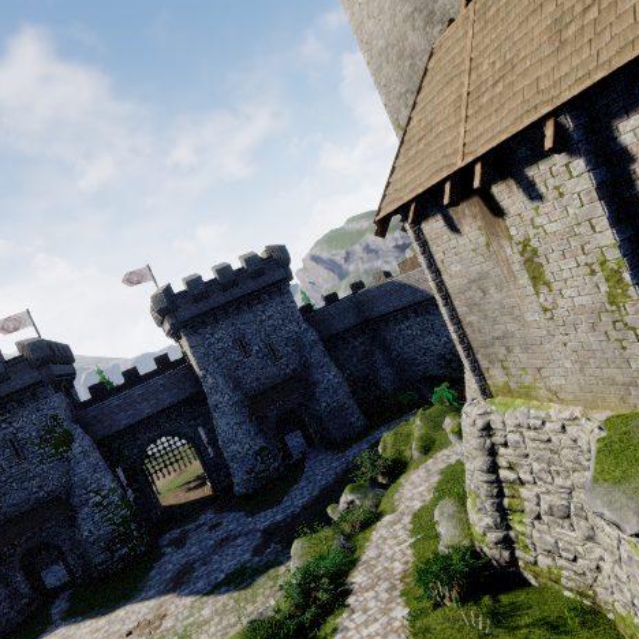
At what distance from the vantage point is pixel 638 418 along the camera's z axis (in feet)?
26.8

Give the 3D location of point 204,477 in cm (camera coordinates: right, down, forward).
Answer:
(-1176, 1598, 4350)

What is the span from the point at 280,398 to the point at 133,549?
15143 millimetres

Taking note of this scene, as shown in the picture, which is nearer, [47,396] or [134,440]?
[47,396]

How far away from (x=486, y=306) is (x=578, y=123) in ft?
15.1

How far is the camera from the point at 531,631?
993 centimetres

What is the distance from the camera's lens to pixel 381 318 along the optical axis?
131ft

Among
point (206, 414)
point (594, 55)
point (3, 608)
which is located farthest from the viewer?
point (206, 414)

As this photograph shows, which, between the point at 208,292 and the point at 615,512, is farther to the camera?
the point at 208,292

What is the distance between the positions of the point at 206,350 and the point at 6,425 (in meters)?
14.6

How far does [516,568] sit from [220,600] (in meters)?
15.2

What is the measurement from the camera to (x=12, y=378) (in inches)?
1145

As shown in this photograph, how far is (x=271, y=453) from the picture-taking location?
35005 millimetres

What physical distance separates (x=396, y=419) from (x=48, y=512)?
26.3m

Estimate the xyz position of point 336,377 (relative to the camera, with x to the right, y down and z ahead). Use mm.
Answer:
(1367, 5030, 37676)

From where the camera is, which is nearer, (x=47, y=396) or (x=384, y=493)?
(x=384, y=493)

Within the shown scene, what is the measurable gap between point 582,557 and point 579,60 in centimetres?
990

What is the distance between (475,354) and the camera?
11.8 m

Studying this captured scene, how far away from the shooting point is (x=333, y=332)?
1590 inches

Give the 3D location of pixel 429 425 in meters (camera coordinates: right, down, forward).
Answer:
(6.14, 6.01, 25.04)

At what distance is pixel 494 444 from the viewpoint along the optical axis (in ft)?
38.2

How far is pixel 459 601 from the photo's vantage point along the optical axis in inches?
452

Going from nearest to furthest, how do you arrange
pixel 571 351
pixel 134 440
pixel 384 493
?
pixel 571 351, pixel 384 493, pixel 134 440
